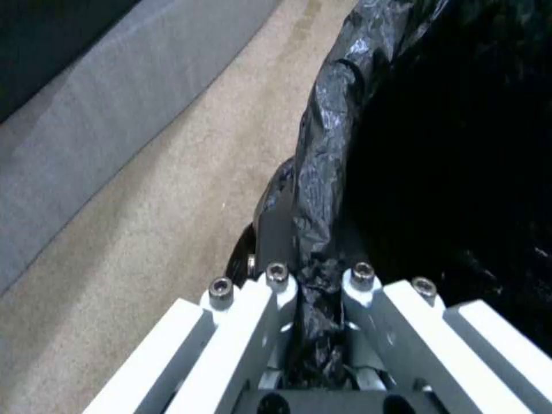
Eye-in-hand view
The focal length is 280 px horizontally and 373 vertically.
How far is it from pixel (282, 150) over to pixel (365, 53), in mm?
458 millimeters.
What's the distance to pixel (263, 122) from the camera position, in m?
0.616 meters.
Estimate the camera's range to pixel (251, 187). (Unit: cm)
53.3 centimeters.
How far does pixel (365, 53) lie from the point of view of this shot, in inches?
4.9 inches.
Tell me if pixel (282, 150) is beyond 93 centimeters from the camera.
No.
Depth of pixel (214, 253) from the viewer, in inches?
18.4 inches.
